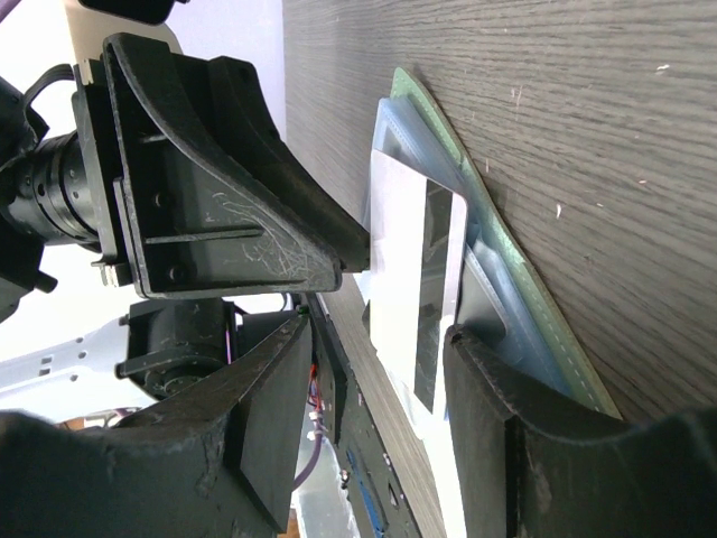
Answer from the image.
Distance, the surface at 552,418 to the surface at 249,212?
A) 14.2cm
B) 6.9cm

A

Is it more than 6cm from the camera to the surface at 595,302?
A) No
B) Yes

B

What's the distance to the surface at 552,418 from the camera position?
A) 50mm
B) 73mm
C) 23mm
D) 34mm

B

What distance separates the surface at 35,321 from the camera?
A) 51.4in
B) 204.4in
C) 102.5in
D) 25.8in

D

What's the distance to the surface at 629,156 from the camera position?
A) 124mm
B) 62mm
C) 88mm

C

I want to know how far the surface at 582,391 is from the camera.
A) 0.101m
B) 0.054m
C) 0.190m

A

